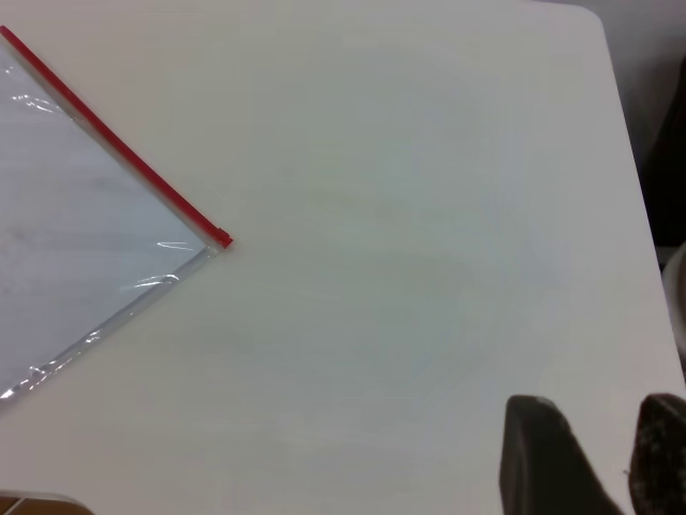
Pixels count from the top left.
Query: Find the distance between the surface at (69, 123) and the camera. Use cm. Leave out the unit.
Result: 61
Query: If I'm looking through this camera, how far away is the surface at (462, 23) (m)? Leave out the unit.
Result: 0.72
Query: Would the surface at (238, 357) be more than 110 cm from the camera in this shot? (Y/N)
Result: N
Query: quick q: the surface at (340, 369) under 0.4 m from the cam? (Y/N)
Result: N
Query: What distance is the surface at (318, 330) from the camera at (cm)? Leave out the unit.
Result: 51
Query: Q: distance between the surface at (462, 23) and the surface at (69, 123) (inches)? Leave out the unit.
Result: 17
